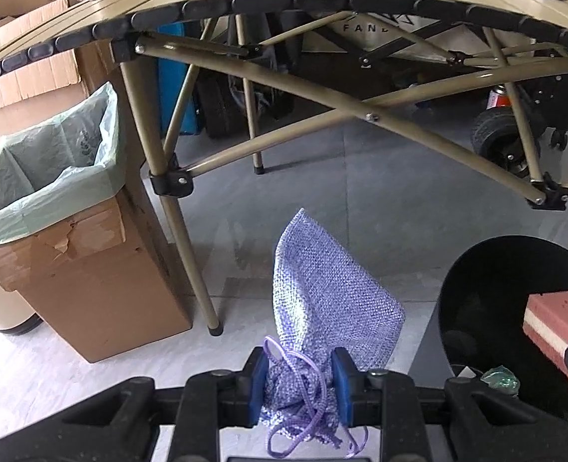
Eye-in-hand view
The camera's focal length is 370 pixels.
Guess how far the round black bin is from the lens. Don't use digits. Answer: Thirty-six centimetres
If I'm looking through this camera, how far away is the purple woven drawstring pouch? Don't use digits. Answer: Twenty centimetres
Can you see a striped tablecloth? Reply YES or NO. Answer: NO
